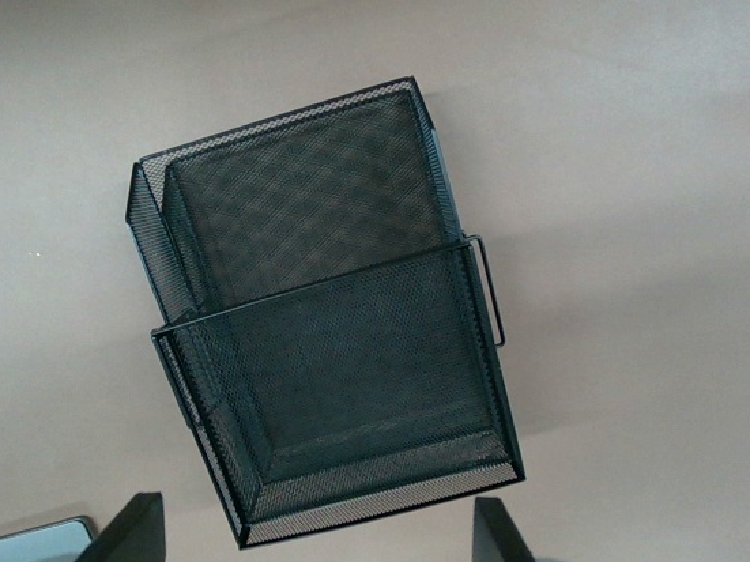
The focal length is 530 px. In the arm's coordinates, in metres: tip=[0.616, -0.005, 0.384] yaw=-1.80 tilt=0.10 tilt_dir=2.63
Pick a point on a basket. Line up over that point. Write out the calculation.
Basket: at (325, 339)
Going straight down, the gripper lands at: (354, 298)
Gap right in the picture: about -0.030 m
Gap up in the picture: about -0.044 m
Picture right, in the arm's axes = (cos(yaw), sin(yaw)) = (cos(-1.80), sin(-1.80)) = (-0.227, -0.974)
Picture up, in the arm's axes = (-sin(yaw), cos(yaw)) = (0.974, -0.227)
Move = gap right * picture right + gap up * picture up = -0.030 * (-0.227, -0.974) + (-0.044) * (0.974, -0.227) = (-0.036, 0.039) m
Goal = tip + move = (0.616, -0.005) + (-0.036, 0.039) = (0.580, 0.034) m
Length of the move = sqrt((-0.036)^2 + 0.039^2) = 0.053 m
Lined up already (within 0.02 m)? 0.053 >= 0.02, so no
